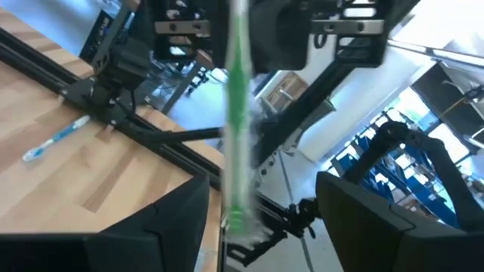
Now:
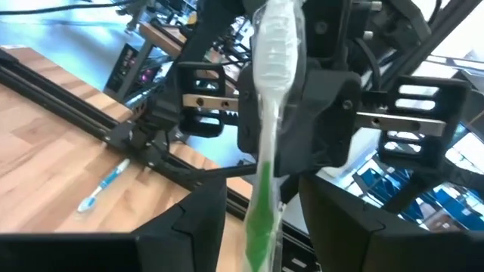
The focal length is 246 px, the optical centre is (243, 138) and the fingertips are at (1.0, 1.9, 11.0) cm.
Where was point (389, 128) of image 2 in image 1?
[340, 32]
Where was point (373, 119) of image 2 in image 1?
[327, 25]
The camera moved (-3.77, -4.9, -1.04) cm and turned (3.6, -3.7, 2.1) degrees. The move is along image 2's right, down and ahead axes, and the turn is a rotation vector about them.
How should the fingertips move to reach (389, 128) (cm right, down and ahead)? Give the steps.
Match in image 1: (340, 32)
Lens distortion: small
With the camera's turn undone = (340, 32) rotated by (-3.6, 3.7, -2.1) degrees = (352, 44)
Disparity in y = 44 - 128 = -84 px
Pixels from centre = 44 - 138 = -94 px
Depth = (focal length · move down - pixels from centre · move ahead) / disparity = (246 · (-4.9) - (-94) · (-1.04)) / (-84) = (-1205.4 - 97.76) / (-84) = -1303.16 / (-84) = 15.5 cm
Right of the camera ≈ 9.3 cm
Down from the camera ≈ -0.7 cm
From the fingertips = (right, down, depth) - fingertips = (9.3, -0.7, 15.5) - (1.0, 1.9, 11.0) = (8.3, -2.6, 4.5) cm
Is that point where the fingertips would close? no
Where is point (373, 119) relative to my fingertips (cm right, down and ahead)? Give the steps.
Match in image 1: (327, 25)
Lens distortion: small
With the camera's turn undone = (327, 25) rotated by (-3.6, 3.7, -2.1) degrees = (339, 38)
Disparity in y = 38 - 119 = -81 px
Pixels from centre = 38 - 138 = -100 px
Depth = (focal length · move down - pixels from centre · move ahead) / disparity = (246 · (-4.9) - (-100) · (-1.04)) / (-81) = (-1205.4 - 104) / (-81) = -1309.4 / (-81) = 16.2 cm
Right of the camera = (x - centre x) · depth / focal length = (373 - 243) · 16.2 / 246 = 8.6 cm
Down from the camera = (y - centre y) · depth / focal length = (119 - 138) · 16.2 / 246 = -1.3 cm
From the fingertips = (right, down, depth) - fingertips = (8.6, -1.3, 16.2) - (1.0, 1.9, 11.0) = (7.6, -3.2, 5.2) cm
Is that point where the fingertips would close? no
